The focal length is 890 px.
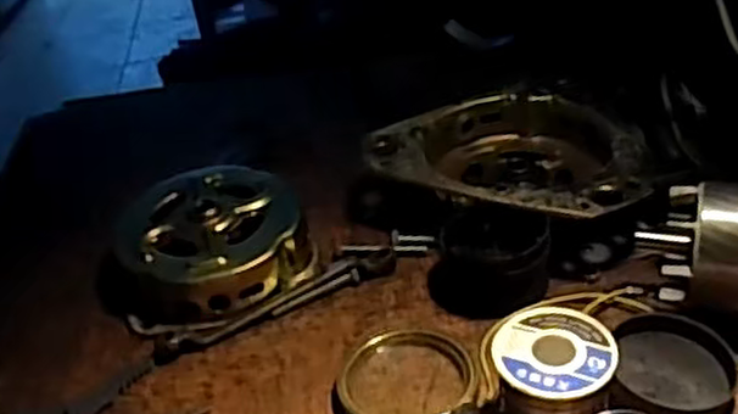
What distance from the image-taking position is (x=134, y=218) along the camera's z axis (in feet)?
1.74

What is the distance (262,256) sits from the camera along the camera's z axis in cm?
48.9

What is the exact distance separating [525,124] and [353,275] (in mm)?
174

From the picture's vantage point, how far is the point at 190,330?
0.48 meters

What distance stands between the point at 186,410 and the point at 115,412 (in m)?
0.04

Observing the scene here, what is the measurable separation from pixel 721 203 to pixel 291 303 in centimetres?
22.9

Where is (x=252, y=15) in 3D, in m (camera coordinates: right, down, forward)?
(-0.358, -0.590, 2.720)

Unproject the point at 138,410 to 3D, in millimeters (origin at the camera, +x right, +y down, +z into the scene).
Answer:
(-115, 102, 445)

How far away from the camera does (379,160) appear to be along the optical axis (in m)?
0.53

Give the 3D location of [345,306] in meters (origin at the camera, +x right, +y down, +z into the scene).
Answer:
(-0.013, 0.055, 0.494)

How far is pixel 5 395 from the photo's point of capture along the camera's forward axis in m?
0.46

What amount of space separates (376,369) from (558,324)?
99 millimetres

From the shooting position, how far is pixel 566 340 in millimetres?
389

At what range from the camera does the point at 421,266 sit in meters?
0.51

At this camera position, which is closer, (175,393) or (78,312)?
(175,393)

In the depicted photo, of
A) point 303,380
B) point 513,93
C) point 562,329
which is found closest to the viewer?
point 562,329

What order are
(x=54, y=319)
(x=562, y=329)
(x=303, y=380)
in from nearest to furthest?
1. (x=562, y=329)
2. (x=303, y=380)
3. (x=54, y=319)

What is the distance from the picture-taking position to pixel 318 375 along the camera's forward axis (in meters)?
0.45

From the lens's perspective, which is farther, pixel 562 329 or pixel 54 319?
pixel 54 319

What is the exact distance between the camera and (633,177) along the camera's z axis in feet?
1.60

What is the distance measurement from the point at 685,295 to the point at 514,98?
0.661 ft

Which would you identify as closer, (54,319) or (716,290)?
(716,290)

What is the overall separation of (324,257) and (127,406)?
14.5 cm
